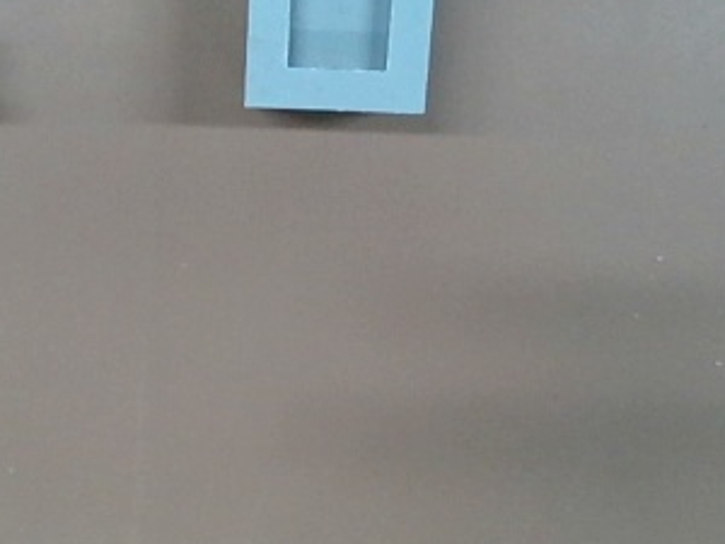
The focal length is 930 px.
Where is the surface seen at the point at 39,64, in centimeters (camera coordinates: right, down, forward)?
(-18.4, -11.9, 51.1)

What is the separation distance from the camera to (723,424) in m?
0.623

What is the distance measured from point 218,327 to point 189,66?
0.156 m

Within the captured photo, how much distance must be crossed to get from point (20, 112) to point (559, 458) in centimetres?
39.4

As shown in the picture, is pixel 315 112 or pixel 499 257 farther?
pixel 499 257

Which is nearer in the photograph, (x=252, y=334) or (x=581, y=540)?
(x=252, y=334)

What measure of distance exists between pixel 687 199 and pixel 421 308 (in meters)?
0.170

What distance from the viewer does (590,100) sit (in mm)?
564

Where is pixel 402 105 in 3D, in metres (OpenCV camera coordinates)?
(0.019, -0.084, 0.474)

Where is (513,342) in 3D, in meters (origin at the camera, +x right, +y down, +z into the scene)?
(0.090, 0.043, 0.590)

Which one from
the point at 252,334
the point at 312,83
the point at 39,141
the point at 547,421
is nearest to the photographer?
the point at 312,83

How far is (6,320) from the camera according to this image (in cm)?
54.0

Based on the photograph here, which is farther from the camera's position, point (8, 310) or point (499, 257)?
point (499, 257)

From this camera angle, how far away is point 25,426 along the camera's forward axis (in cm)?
55.7

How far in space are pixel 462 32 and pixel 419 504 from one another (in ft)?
0.957

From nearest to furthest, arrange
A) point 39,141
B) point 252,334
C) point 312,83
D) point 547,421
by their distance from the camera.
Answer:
point 312,83 < point 39,141 < point 252,334 < point 547,421

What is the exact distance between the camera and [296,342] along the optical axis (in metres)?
0.570

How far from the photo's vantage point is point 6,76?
510 millimetres

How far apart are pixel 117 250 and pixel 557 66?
27.7 centimetres

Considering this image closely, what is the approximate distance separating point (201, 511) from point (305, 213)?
20.2 cm

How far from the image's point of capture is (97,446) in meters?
0.566

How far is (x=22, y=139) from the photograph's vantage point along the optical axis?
1.703 ft

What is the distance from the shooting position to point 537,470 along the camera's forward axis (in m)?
0.611
